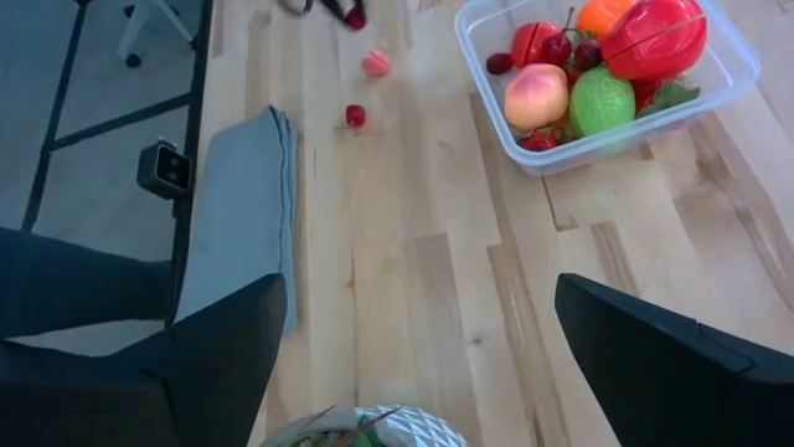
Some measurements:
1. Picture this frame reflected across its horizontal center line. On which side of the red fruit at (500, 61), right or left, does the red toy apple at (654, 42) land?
right
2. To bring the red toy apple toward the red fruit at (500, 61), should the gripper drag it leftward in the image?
yes
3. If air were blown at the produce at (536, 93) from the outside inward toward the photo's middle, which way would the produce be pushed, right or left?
left
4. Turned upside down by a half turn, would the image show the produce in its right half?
no
